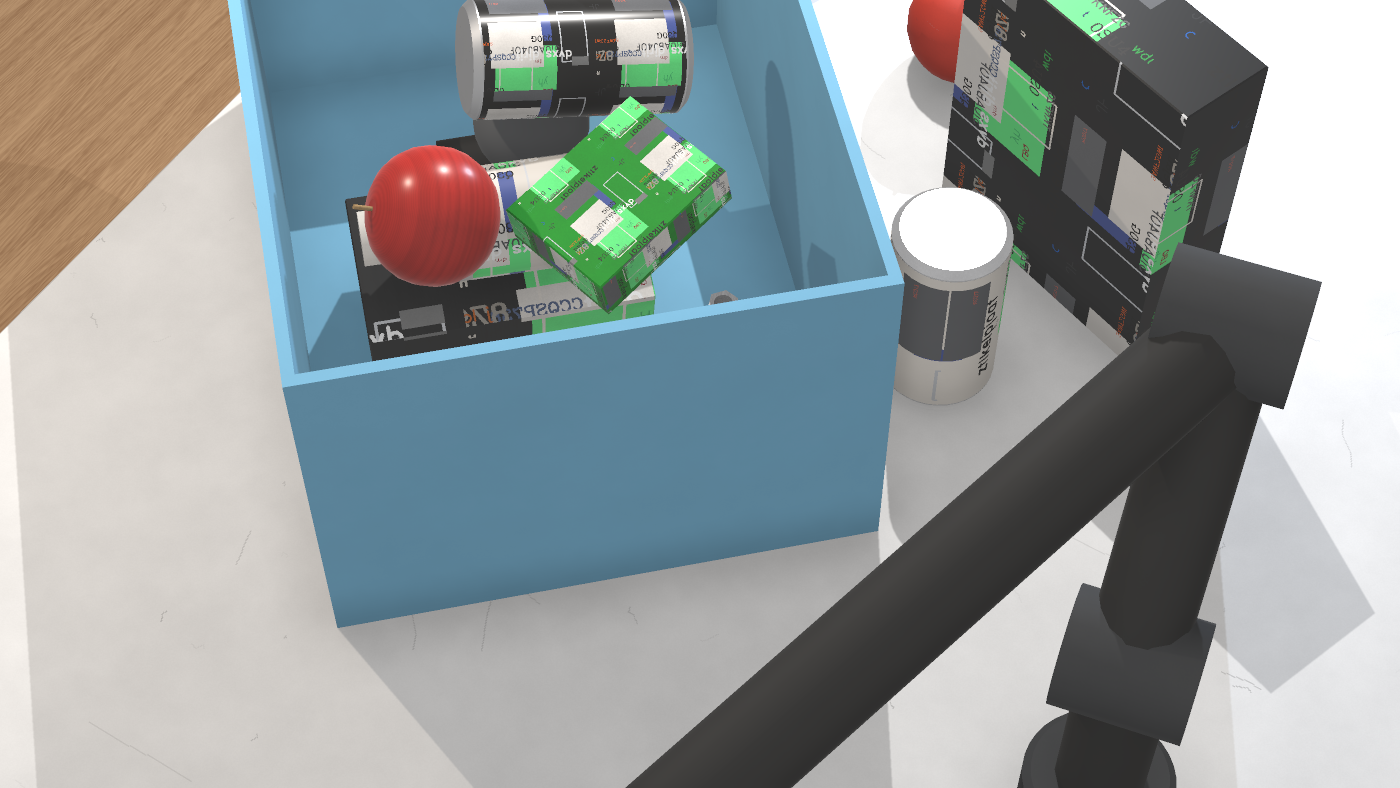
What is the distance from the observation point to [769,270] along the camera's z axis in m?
1.491

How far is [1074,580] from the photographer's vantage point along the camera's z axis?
1368 millimetres

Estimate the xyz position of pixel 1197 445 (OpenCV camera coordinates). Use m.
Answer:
(0.219, 0.023, 1.106)

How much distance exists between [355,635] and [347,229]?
11.07 inches

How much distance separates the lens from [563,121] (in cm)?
141.5

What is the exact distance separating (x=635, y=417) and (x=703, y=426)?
39 millimetres

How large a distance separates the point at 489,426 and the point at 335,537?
0.112 metres

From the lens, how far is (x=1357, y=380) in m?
1.448

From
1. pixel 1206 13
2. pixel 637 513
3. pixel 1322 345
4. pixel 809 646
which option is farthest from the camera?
pixel 1206 13

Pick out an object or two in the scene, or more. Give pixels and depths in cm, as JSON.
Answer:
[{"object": "box", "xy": [1102, 142], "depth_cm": 135.5}]

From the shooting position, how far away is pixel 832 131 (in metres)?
1.289

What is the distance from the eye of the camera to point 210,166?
1543mm

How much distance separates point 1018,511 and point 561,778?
350mm

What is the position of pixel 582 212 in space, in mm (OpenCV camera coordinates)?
(-61, -95, 1312)

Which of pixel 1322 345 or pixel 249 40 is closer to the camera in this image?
pixel 249 40

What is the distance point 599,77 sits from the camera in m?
1.360

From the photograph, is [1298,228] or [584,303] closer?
[584,303]

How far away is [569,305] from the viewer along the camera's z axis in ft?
4.576
